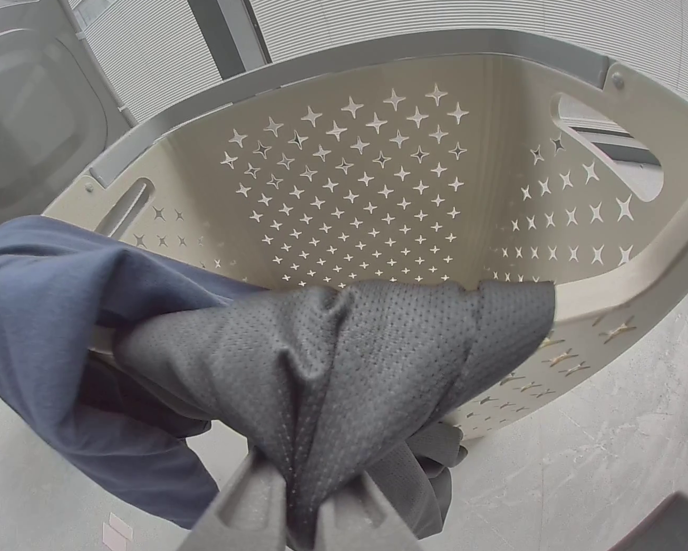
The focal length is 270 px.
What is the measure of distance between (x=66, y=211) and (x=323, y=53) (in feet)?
0.804

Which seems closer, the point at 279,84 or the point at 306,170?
the point at 279,84

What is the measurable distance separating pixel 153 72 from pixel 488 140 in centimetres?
87.2

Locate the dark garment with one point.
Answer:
[356, 351]

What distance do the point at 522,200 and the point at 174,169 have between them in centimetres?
34.8

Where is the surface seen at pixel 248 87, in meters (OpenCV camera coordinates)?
(-0.082, -0.177, 0.215)

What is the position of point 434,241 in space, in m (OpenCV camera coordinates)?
(0.115, -0.043, 0.347)

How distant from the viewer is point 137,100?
60.9cm

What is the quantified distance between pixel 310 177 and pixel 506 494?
0.425 metres

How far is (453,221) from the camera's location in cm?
32.0

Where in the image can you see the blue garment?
[51, 297]

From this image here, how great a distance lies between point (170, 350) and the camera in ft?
0.245

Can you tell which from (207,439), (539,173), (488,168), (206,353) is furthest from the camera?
(207,439)

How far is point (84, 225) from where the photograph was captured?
147mm

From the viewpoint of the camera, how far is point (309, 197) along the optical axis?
0.307 m

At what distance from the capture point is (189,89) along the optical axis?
1.991 feet

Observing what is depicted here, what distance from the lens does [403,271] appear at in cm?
39.4

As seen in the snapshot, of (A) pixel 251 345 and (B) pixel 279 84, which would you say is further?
(B) pixel 279 84

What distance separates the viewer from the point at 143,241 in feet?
0.684
